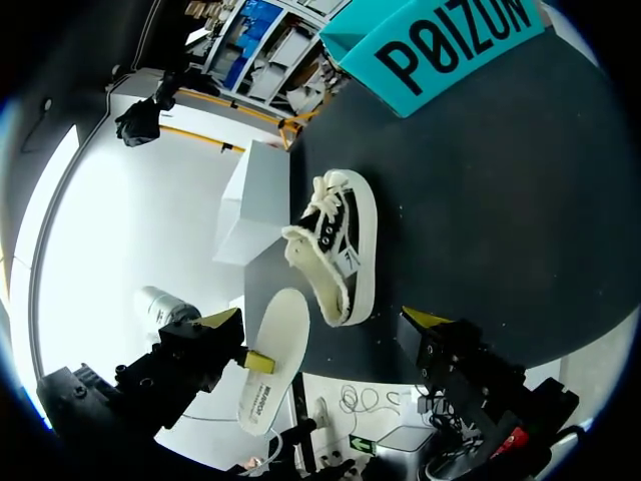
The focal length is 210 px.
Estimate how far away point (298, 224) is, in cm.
29.6
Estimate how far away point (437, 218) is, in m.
0.243
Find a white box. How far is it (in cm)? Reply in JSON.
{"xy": [254, 202], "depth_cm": 52.0}
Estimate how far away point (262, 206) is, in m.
0.532
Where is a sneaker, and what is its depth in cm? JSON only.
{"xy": [333, 241], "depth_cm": 28.7}
